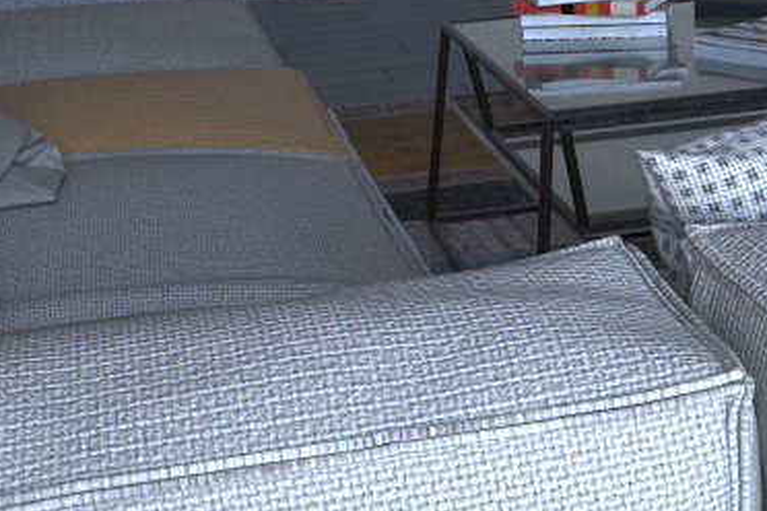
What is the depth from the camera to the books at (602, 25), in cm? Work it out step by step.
Edges: (522, 30), (669, 24)
Physical size parallel to the image plane ≈ 25.6 cm
Size in pixels = sqrt((669 - 522)^2 + (30 - 24)^2) = 147 px
Focal length ≈ 1830 px
Depth = focal length * physical size / size in pixels = 1830 * 25.6 / 147 = 318.7 cm
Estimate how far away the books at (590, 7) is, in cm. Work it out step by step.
Edges: (510, 6), (666, 5)
Physical size parallel to the image plane ≈ 27.1 cm
Size in pixels = sqrt((666 - 510)^2 + (6 - 5)^2) = 156 px
Depth = focal length * physical size / size in pixels = 1830 * 27.1 / 156 = 317.9 cm
